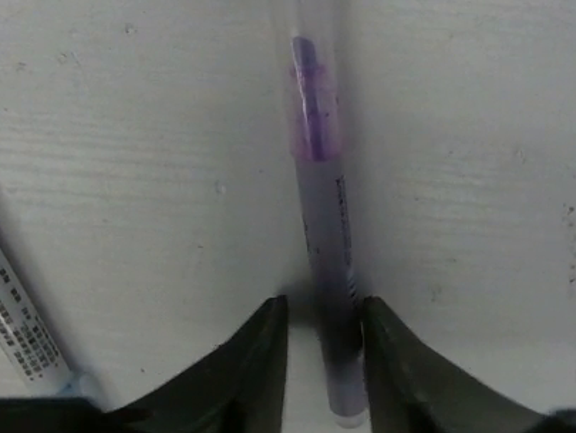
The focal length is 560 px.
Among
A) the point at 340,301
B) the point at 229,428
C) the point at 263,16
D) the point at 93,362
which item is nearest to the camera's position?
the point at 229,428

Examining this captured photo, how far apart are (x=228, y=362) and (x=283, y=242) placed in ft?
0.172

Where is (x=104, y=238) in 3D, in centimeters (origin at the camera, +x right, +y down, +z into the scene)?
(-4.7, 0.6, 14.8)

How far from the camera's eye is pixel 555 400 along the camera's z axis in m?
0.166

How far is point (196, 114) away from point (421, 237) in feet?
0.211

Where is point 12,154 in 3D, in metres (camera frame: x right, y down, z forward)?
(-0.067, -0.015, 0.140)

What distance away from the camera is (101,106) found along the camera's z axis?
5.25 inches

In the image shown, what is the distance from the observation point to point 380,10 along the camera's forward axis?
0.397 ft

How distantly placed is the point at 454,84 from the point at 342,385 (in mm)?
86

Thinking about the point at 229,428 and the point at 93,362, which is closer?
the point at 229,428

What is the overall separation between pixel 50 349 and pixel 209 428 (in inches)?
4.11

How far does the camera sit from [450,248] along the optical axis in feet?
0.477

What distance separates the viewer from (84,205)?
144 millimetres

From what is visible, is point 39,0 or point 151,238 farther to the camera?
point 151,238

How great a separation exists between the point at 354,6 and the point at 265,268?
0.069 meters

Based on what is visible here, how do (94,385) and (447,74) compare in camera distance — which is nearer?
(447,74)

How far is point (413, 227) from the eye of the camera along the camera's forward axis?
143 millimetres

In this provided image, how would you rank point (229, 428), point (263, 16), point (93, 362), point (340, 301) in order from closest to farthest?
1. point (229, 428)
2. point (263, 16)
3. point (340, 301)
4. point (93, 362)

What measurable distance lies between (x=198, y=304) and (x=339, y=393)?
4.7cm

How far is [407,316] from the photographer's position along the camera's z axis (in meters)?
0.155

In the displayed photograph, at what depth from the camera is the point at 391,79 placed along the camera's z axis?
0.418 feet

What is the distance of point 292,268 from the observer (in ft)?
0.491

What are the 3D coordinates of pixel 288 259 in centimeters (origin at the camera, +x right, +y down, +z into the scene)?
(0.0, 1.1, 14.9)
